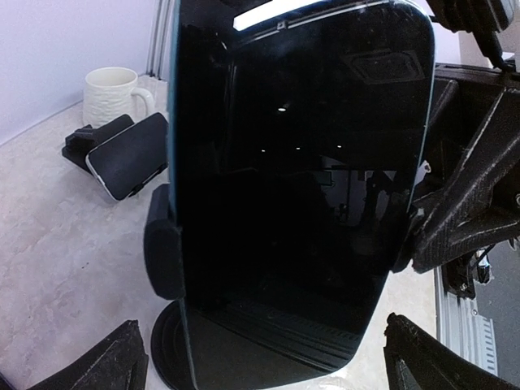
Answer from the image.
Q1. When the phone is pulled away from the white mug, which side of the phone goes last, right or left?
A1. left

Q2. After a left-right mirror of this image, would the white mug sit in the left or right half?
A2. right

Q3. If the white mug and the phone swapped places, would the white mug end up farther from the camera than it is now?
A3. no

